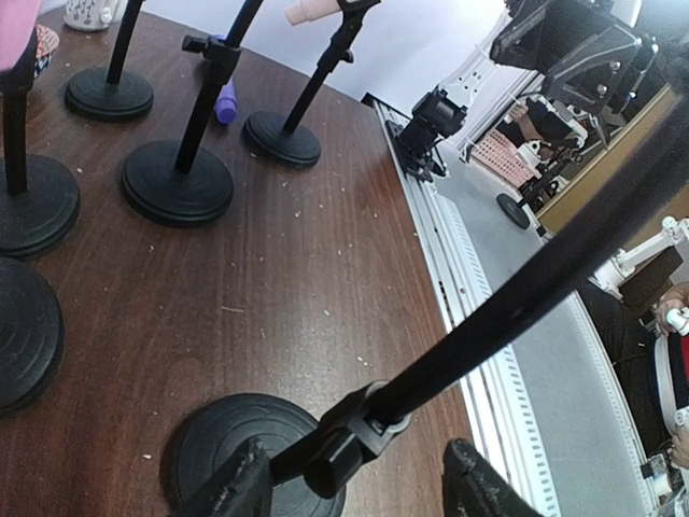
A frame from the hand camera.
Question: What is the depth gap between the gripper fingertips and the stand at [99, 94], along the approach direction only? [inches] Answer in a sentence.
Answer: In the gripper's forward direction, the gap from the tips to the stand at [99, 94] measures 11.2 inches.

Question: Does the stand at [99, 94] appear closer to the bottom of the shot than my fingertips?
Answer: No.

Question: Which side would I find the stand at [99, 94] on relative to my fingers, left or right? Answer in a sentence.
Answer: Compared with the jaws, the stand at [99, 94] is off to the left.

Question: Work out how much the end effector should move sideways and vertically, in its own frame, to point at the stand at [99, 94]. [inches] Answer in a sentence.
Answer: Aligning the claw with the stand at [99, 94] in the end effector's frame takes 11.1 inches to the left and 5.5 inches up.

